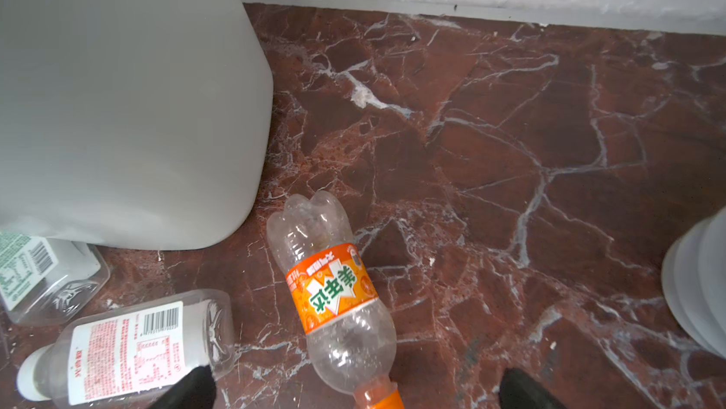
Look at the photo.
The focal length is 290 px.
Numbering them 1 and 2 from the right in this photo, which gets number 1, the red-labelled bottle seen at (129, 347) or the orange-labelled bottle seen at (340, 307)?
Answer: The orange-labelled bottle.
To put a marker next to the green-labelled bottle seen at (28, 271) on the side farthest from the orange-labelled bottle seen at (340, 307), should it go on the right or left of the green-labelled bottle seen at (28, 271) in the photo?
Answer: Left.
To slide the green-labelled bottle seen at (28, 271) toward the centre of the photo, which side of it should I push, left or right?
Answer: Left.
